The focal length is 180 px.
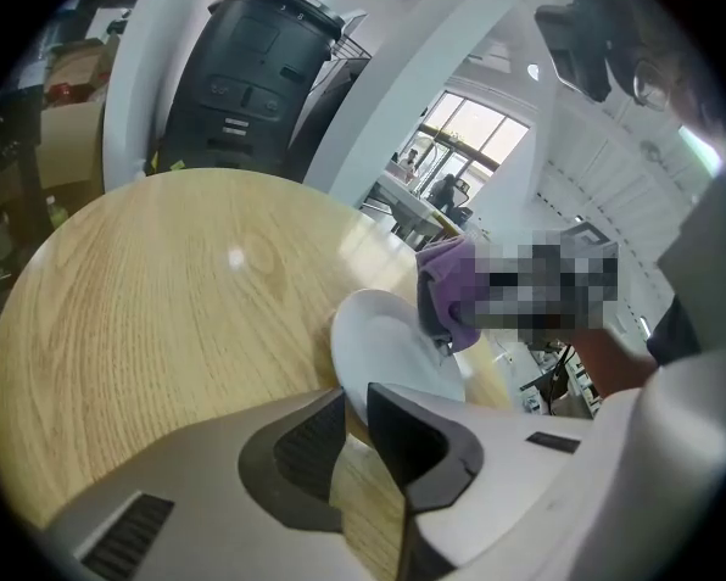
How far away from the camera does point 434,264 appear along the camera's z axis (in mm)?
161

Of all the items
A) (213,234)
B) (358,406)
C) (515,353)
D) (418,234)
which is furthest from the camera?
(515,353)

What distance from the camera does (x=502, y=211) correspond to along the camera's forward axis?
3.783m

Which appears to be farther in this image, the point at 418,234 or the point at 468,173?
the point at 468,173

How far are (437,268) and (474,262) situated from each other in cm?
4.4

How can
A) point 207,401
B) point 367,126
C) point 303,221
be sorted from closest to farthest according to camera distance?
point 207,401 < point 303,221 < point 367,126

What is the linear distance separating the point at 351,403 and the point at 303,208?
264mm

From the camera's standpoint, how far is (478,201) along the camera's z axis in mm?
4139

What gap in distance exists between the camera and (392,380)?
140 millimetres

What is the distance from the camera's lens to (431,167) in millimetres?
4765

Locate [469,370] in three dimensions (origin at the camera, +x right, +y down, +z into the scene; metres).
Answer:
(0.150, 0.113, 0.225)

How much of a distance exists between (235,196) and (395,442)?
284 mm

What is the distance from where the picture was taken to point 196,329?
8.7cm

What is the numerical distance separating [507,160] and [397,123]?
5.281 m

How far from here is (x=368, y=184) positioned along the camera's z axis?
757 millimetres

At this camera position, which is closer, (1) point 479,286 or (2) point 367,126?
(1) point 479,286

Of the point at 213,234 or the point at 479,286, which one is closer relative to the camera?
the point at 213,234

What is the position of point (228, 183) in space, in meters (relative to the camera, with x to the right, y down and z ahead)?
(-0.185, -0.149, 0.199)

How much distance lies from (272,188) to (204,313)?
0.790ft

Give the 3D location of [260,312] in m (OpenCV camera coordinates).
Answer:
(-0.072, 0.015, 0.119)

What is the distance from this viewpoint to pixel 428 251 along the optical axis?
171 mm

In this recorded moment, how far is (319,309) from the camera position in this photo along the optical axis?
15.1cm

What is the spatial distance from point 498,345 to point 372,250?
9.755ft
